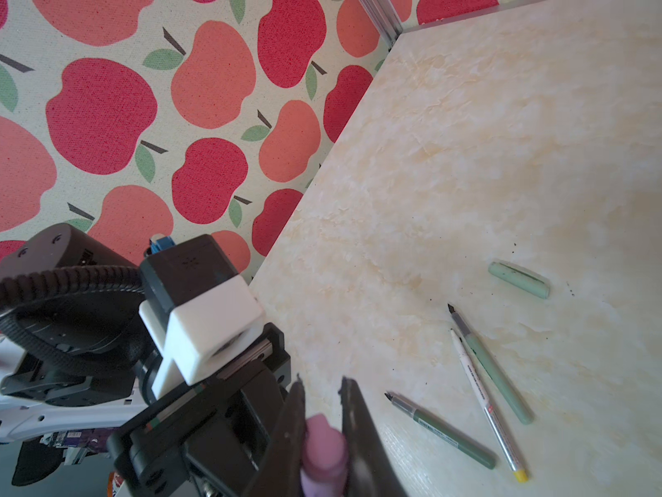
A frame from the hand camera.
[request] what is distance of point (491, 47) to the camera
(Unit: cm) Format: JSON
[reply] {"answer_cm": 44.4}
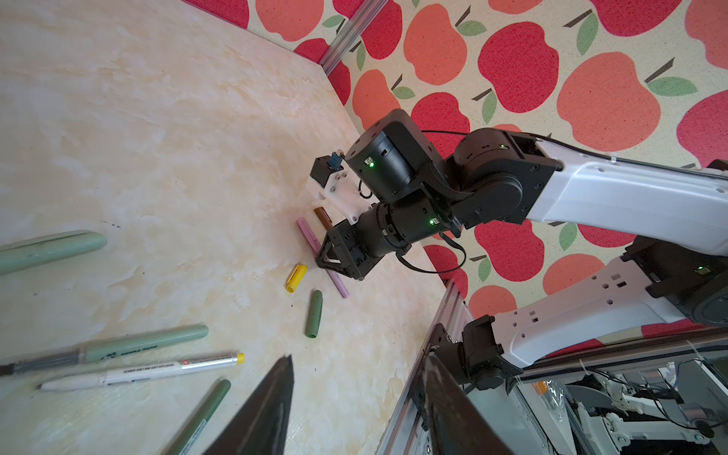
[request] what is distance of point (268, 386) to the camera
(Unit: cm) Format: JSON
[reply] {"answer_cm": 7.6}
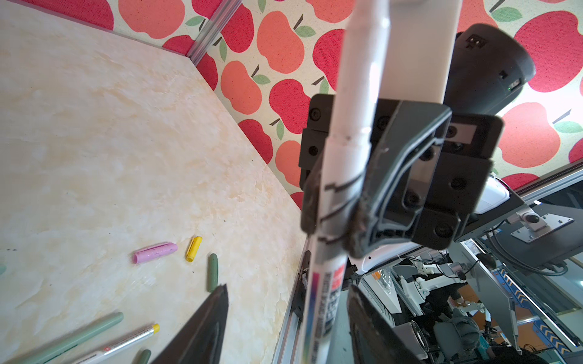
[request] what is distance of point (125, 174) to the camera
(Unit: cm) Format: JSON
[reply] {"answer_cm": 32.7}
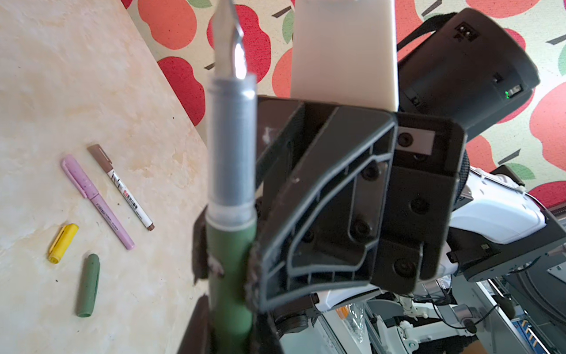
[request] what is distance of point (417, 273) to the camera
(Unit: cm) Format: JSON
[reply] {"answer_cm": 13.3}
